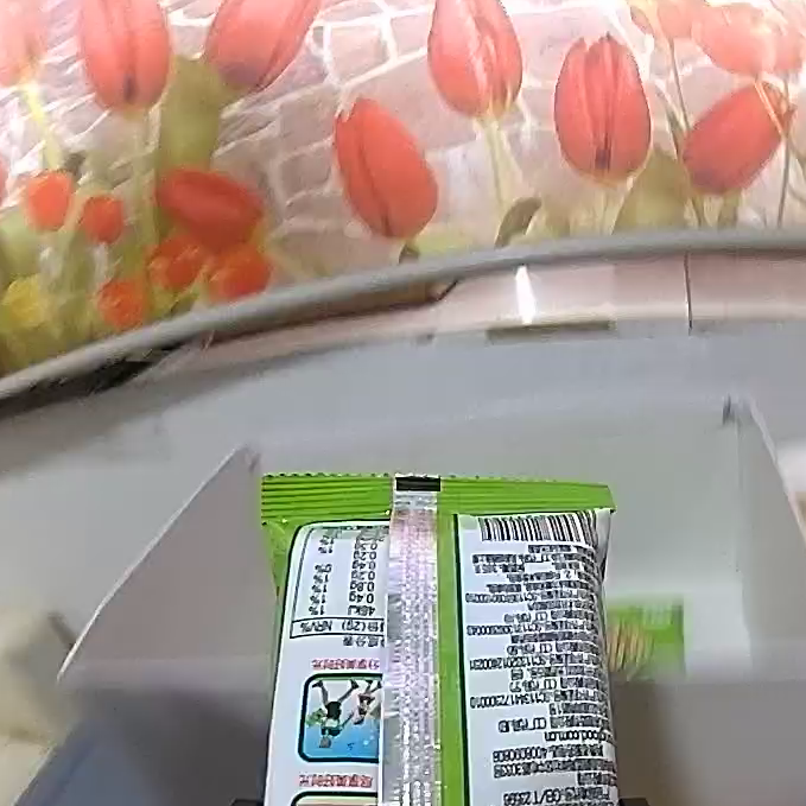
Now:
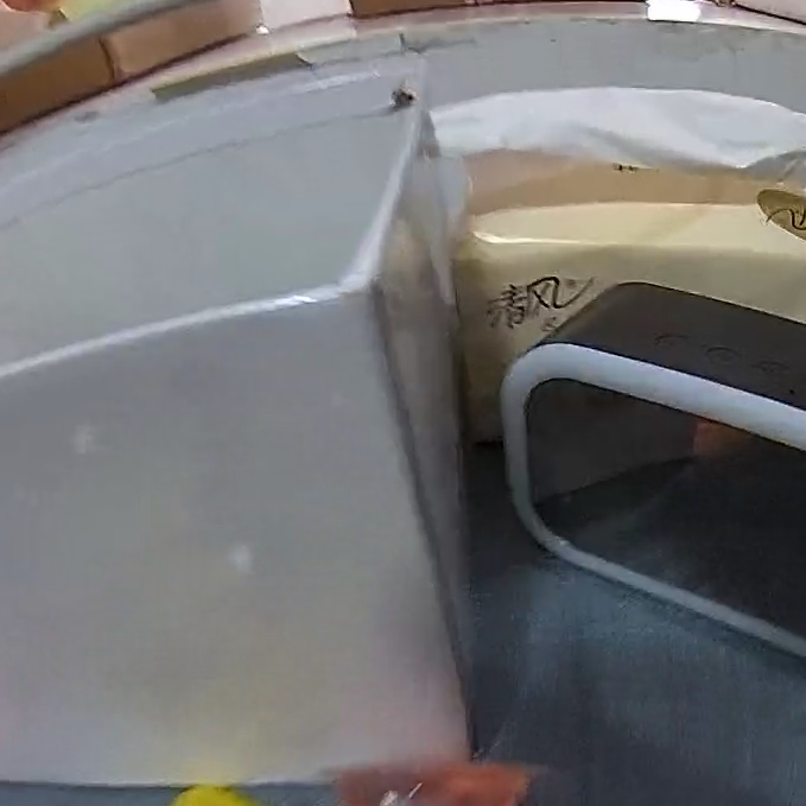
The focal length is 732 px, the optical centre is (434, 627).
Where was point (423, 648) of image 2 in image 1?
[798, 804]
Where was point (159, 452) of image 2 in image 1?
[730, 715]
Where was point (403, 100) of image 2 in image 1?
[730, 413]
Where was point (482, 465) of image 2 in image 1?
hidden
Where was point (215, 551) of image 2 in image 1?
[729, 757]
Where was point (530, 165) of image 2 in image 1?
out of view
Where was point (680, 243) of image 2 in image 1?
out of view
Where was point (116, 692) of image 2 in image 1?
out of view
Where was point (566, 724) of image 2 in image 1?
out of view
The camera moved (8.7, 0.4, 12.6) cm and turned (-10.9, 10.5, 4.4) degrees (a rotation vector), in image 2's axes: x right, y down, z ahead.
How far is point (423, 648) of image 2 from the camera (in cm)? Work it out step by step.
Same point in image 1: (798, 804)
Lens distortion: too large to triangulate
Depth by eye ≈ 12.6 cm
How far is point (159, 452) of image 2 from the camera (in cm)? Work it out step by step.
Same point in image 1: (730, 715)
Lens distortion: too large to triangulate
Depth by eye ≈ 9.2 cm
